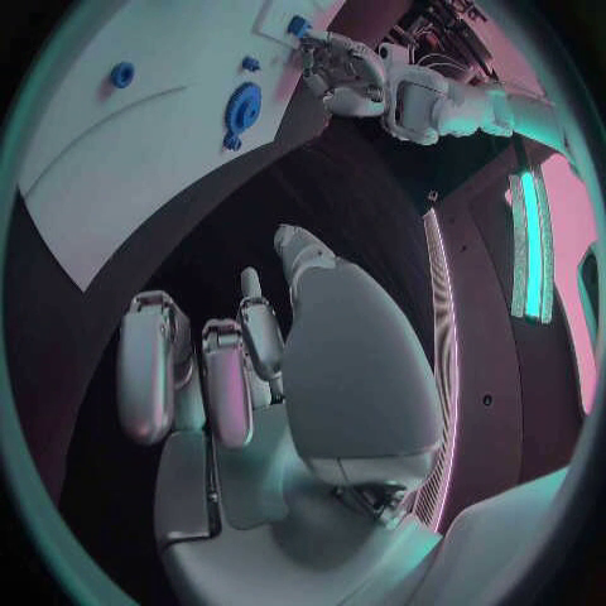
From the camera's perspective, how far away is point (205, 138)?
147 millimetres

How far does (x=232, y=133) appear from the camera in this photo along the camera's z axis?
0.556 feet

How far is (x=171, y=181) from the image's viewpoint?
0.467 feet

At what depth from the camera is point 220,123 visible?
0.150m

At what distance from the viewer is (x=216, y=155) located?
0.189 m

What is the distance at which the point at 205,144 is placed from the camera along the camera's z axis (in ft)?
0.508

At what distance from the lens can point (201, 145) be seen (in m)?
0.151

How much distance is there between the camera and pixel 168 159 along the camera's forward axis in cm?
12.0

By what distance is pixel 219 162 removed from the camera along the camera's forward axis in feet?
0.669
